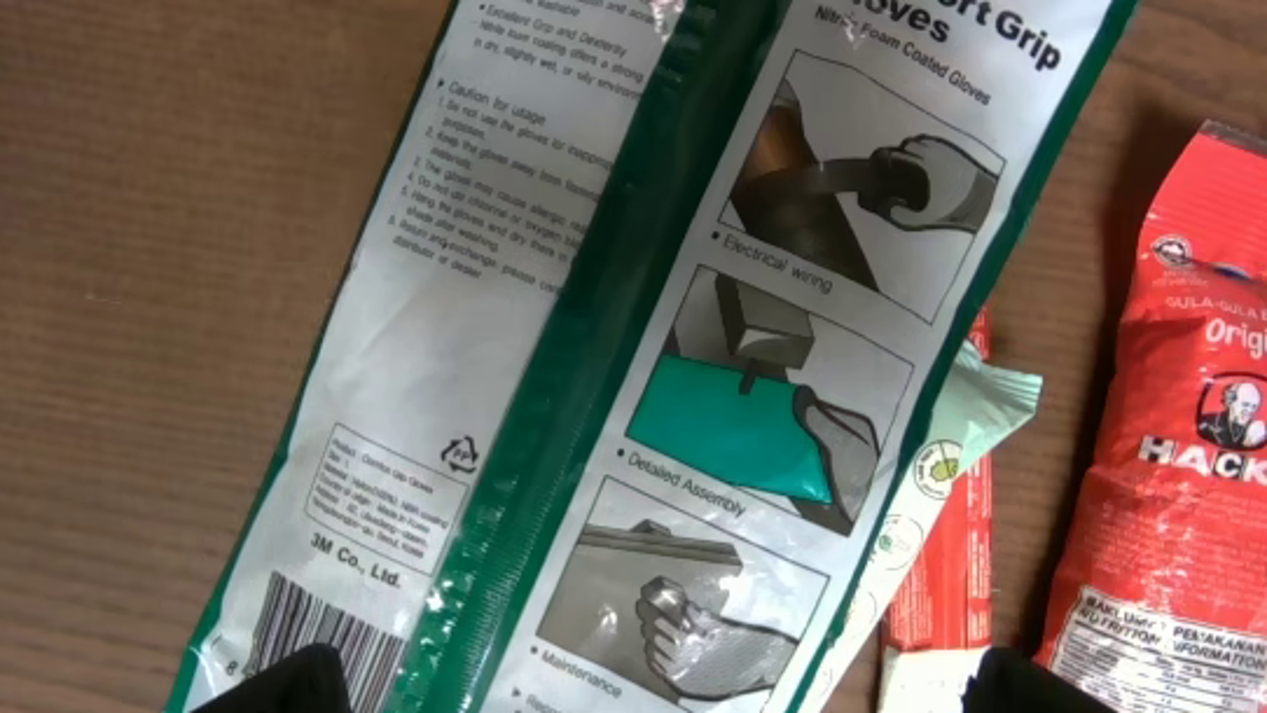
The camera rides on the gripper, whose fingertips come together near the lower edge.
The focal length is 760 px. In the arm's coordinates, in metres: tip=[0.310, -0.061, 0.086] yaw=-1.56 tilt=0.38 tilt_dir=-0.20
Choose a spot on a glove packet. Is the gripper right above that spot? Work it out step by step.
Glove packet: at (835, 351)
Going straight down, the gripper lands at: (621, 566)
Offset right in the picture ≈ 0.041 m
Offset up in the picture ≈ 0.043 m
Picture right, in the arm's axes = (cos(yaw), sin(yaw)) = (cos(-1.56), sin(-1.56)) = (0.011, -1.000)
Picture up, in the arm's axes = (-sin(yaw), cos(yaw)) = (1.000, 0.011)
Move = offset right × picture right + offset up × picture up = 0.041 × (0.011, -1.000) + 0.043 × (1.000, 0.011) = (0.043, -0.041) m
New position = tip + move = (0.310, -0.061) + (0.043, -0.041) = (0.353, -0.102) m
Distance to move = √(0.043² + (-0.041)²) = 0.059 m
Lined up (within 0.02 m)? 0.059 ≥ 0.02, so no
